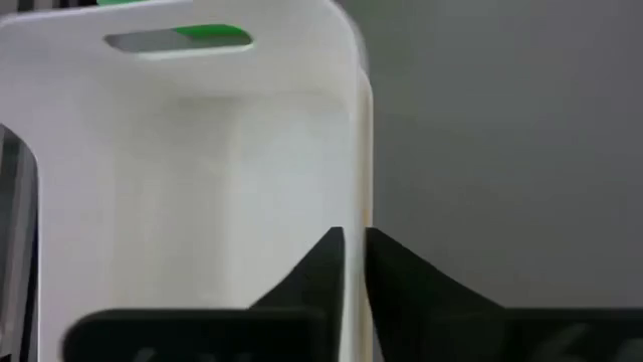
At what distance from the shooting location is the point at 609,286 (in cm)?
18.4

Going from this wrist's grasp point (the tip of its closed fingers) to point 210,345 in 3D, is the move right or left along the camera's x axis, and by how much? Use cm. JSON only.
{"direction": "left", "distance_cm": 2.3}

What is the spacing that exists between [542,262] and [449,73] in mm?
126

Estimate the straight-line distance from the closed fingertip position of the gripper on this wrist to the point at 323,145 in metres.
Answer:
0.108

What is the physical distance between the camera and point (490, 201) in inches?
7.69

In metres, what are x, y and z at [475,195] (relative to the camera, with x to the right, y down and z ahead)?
(0.092, 0.007, 0.197)

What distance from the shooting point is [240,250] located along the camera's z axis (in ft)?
0.698

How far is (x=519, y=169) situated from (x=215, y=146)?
19.3cm

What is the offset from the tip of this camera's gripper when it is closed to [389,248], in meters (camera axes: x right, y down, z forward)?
(0.007, -0.002, -0.023)

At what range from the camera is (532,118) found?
7.61 inches

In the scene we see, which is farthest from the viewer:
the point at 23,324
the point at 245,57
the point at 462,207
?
the point at 23,324

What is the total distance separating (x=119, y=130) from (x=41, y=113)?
0.041 metres

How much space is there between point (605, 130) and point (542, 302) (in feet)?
0.350

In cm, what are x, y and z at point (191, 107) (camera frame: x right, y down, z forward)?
(-9.1, -5.3, 22.2)

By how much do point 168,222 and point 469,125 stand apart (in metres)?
0.206

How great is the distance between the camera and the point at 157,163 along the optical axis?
0.223 m

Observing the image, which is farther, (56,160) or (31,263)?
(31,263)

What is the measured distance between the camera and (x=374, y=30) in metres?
0.210

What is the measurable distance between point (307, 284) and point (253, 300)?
159 mm

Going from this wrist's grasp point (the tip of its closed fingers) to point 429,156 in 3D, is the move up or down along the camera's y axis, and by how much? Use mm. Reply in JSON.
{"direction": "up", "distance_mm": 36}

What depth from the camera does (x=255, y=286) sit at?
210mm

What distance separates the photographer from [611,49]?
188mm

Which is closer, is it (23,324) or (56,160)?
(56,160)

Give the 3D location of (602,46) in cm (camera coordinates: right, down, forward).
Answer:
(16.3, -8.1, 18.9)

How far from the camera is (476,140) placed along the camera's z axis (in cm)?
19.8

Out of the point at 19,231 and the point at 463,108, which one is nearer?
the point at 463,108

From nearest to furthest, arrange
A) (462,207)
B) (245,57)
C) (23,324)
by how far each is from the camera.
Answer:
(245,57) < (462,207) < (23,324)
